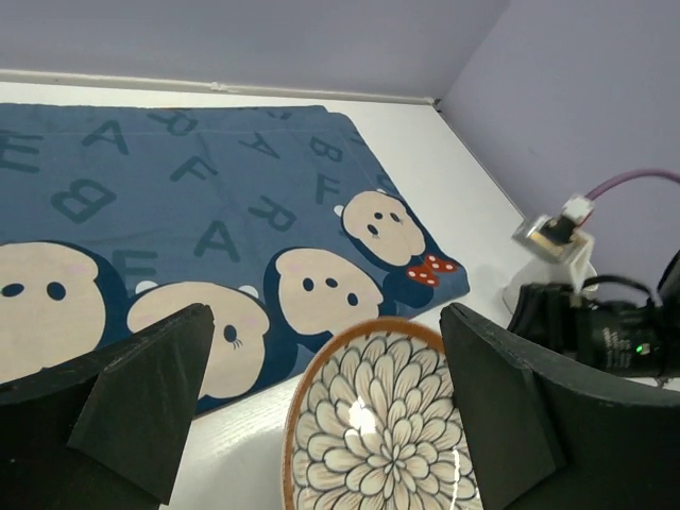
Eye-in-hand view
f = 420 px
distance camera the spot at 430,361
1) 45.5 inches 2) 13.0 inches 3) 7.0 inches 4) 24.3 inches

2

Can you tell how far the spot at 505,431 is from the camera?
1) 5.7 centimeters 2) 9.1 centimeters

2

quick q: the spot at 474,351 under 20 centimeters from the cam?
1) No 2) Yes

2

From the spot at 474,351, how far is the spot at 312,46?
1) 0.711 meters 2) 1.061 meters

1

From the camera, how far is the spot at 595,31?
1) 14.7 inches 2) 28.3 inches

2

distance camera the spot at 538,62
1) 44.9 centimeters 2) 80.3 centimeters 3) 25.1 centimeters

2

